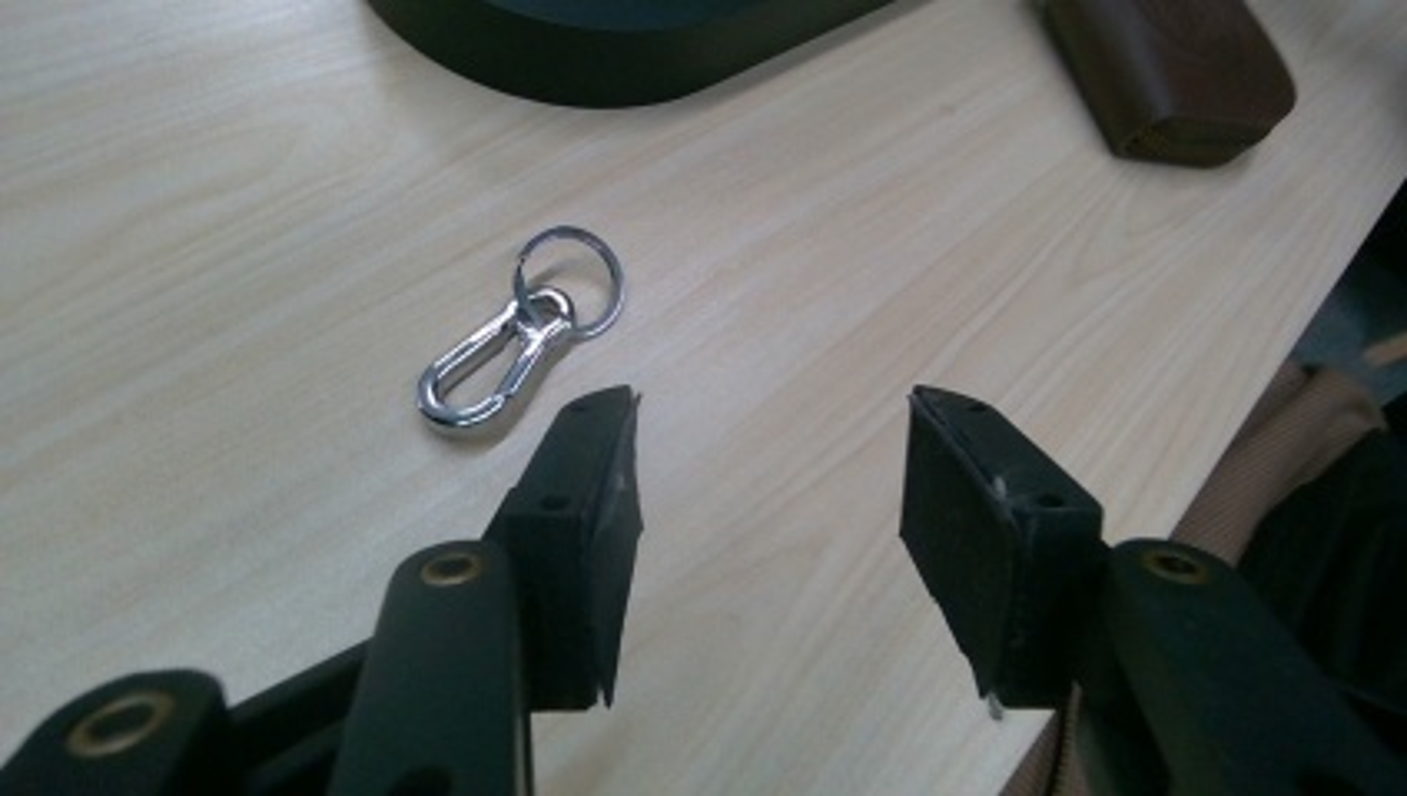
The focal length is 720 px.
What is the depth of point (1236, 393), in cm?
24.5
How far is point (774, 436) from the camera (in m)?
0.195
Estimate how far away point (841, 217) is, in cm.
23.5
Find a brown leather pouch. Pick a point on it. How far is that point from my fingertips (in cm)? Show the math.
Where the fingertips would meet: pixel (765, 446), depth ≈ 11.4 cm
Brown leather pouch: pixel (1176, 64), depth ≈ 27.1 cm
Ahead = object depth − fingertip depth = 27.1 − 11.4 = 15.7 cm
Right of the fingertips ≈ 17.0 cm
Down from the fingertips ≈ -13.4 cm
Distance = √(ahead² + right² + down²) = √(15.7² + 17.0² + (-13.4)²) = 26.7 cm
